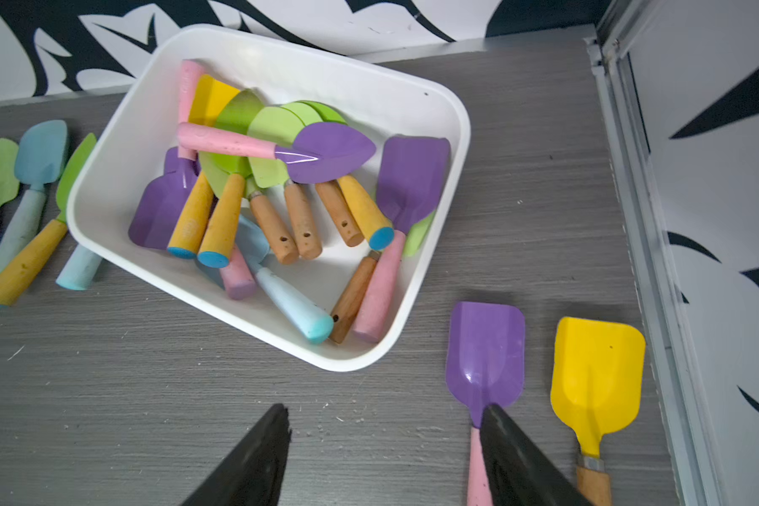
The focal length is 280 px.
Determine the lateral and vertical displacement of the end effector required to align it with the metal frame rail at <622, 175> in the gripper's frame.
Right 9.6 in and up 1.0 in

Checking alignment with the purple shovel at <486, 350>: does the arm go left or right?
Right

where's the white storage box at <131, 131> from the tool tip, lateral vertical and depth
Left 11.1 in, up 2.5 in and forward 10.5 in

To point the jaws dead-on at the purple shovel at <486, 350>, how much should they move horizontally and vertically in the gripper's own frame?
Right 3.2 in and down 3.5 in

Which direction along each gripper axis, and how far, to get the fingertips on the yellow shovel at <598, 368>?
Right 6.7 in, down 3.7 in and forward 4.3 in

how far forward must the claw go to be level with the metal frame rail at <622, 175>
9.5 in

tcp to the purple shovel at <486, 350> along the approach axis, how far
4.8 in

